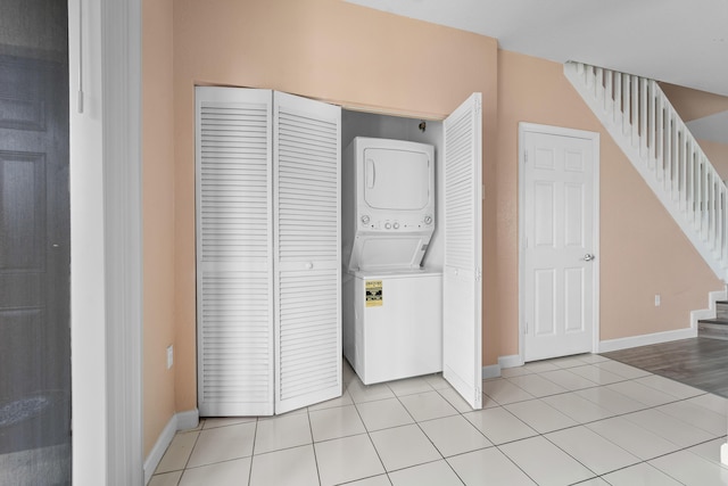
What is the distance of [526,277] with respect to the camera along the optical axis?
2848 mm

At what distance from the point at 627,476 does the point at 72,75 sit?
302cm

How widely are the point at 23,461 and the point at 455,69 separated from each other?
324 cm

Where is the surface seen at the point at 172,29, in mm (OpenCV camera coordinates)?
(-1196, -1335, 1852)

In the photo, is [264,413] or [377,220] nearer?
[264,413]

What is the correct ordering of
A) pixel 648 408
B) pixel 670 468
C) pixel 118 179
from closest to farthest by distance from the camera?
pixel 118 179
pixel 670 468
pixel 648 408

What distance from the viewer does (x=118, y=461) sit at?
122cm

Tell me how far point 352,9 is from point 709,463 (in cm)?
351

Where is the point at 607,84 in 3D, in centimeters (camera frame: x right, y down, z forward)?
(257, -167, 313)

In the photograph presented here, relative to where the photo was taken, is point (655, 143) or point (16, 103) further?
point (655, 143)

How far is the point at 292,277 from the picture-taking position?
2.04 metres

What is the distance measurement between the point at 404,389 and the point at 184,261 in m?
1.88

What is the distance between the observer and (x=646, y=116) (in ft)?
10.9

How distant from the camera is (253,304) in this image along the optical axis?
1959 millimetres

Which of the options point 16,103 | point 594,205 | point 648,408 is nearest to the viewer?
point 16,103

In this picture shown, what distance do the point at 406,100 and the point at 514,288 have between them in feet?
6.33

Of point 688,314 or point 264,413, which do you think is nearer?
point 264,413

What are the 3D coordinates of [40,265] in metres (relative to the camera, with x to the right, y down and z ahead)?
(-1.13, 0.08, 1.04)

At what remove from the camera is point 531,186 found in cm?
287

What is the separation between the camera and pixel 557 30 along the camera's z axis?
245 cm

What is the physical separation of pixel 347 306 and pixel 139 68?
2175 millimetres

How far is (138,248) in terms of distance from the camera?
1.40m

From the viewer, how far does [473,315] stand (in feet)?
6.77
